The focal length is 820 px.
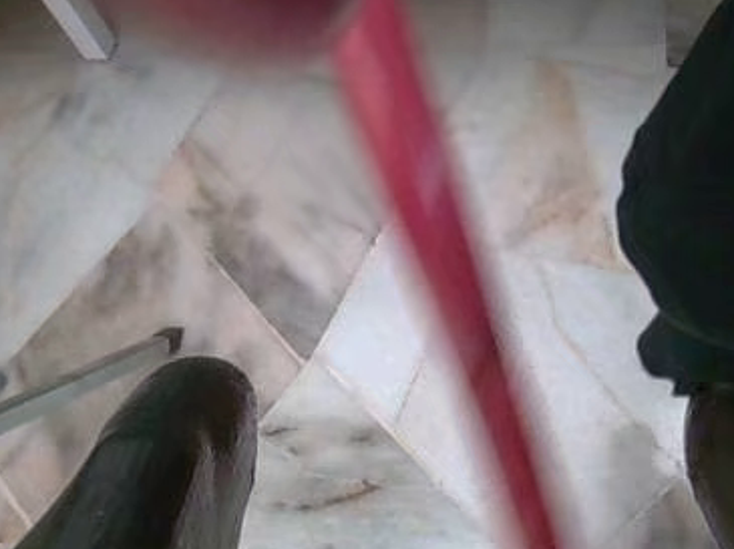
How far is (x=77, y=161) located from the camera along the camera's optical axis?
1071mm

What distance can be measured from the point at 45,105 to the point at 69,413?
1.445ft

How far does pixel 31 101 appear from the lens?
1.133 m

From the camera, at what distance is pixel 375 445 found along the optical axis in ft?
2.742

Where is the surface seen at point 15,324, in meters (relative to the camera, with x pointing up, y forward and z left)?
(-0.060, 0.983, 0.415)

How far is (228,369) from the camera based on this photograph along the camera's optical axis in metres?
0.096

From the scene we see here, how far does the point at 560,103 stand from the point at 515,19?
0.140 meters

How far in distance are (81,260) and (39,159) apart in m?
0.173

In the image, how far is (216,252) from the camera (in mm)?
972

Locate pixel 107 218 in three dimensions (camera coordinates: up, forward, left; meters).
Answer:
(0.068, 1.024, 0.317)

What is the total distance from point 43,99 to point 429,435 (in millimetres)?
704

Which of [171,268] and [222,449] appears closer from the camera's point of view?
[222,449]

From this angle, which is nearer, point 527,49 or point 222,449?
point 222,449

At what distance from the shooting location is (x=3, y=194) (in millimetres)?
1072

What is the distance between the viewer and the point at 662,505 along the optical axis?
0.751 m

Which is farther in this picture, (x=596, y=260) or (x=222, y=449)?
(x=596, y=260)

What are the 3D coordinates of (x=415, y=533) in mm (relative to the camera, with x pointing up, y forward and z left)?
(-254, 790, -47)

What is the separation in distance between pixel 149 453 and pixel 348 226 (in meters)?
0.882

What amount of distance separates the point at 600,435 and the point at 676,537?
11.7 centimetres

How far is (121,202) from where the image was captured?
1030 mm

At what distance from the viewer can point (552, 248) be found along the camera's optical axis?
88.7 cm
